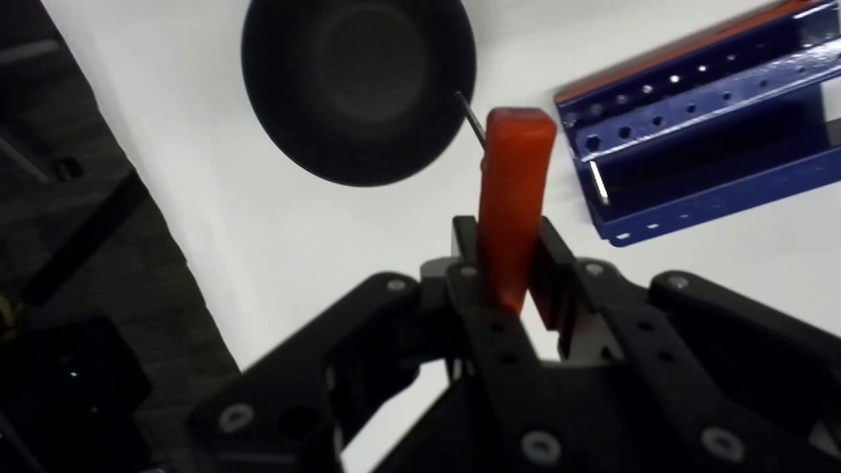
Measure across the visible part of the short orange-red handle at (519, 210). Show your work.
True size ≈ 1.9 cm
Endpoints: (479, 205), (541, 213)
Apparent size = √((541 − 479)² + (213 − 205)²) = 63 px
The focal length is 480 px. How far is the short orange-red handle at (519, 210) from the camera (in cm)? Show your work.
Depth = focal length × true size ÷ apparent size = 480 × 1.9 ÷ 63 = 14.5 cm
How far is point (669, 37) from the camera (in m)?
0.389
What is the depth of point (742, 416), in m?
0.074
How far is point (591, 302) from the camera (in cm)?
11.1
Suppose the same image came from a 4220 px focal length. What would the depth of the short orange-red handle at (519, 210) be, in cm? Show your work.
Depth = focal length × true size ÷ apparent size = 4220 × 1.9 ÷ 63 = 127.3 cm
